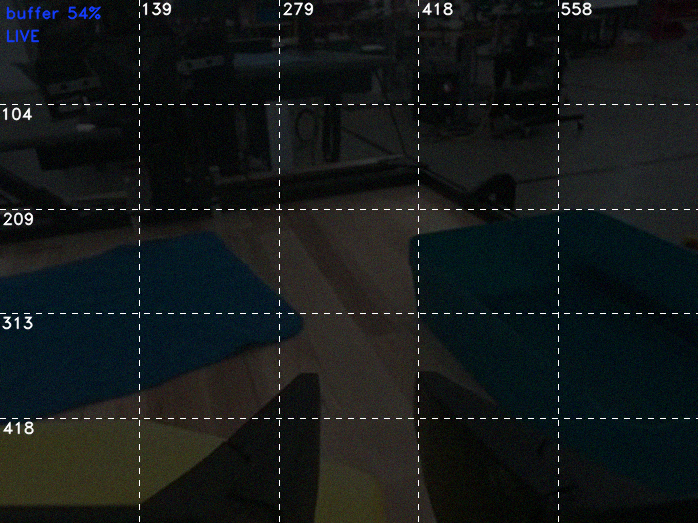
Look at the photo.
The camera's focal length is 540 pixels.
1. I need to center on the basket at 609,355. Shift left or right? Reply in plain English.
Going by the photo, right.
